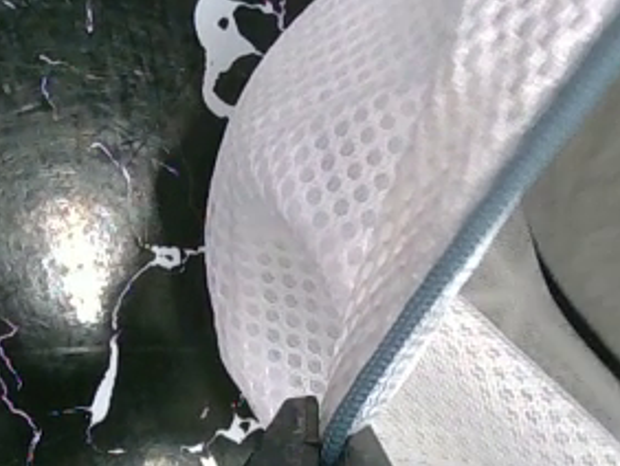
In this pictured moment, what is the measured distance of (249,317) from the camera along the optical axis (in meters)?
0.170

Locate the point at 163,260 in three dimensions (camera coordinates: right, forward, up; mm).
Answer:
(-31, 187, -6)

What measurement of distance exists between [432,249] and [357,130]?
0.115 feet

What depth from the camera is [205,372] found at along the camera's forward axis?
19.1cm

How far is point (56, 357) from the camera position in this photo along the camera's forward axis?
17.8 cm

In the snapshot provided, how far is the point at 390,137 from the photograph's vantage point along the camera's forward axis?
0.453 feet

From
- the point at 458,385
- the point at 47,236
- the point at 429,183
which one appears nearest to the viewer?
the point at 429,183

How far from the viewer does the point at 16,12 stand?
17.5 cm

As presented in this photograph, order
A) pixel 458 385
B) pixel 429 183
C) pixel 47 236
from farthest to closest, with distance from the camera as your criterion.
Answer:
1. pixel 47 236
2. pixel 458 385
3. pixel 429 183

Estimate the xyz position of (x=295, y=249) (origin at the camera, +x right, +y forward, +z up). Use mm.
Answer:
(-2, 156, -3)

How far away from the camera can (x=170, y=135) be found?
0.188 m

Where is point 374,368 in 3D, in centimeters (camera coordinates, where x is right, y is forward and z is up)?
(0.9, 11.9, -1.9)

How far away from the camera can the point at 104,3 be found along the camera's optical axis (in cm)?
18.2

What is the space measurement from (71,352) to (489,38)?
0.108m

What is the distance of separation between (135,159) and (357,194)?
64 mm

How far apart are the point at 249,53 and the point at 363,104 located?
5.8 centimetres

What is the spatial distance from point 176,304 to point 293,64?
2.36 inches

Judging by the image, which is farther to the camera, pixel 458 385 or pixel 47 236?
pixel 47 236

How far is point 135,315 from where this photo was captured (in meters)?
0.185

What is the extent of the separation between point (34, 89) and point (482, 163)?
102 millimetres

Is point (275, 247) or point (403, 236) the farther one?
point (275, 247)

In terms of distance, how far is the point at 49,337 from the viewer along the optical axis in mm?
177
